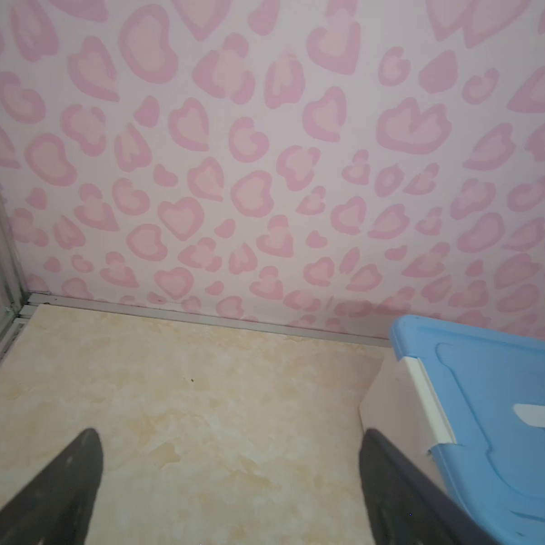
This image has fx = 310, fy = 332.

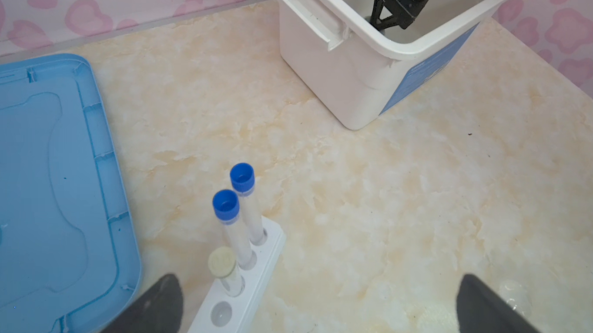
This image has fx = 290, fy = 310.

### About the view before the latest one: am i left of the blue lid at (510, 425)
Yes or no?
yes

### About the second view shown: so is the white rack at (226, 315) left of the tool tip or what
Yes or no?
yes

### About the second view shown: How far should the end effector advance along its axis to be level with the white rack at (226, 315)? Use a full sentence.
Looking down the gripper's axis, the fingertips are behind the white rack at (226, 315) by 0.097 m.

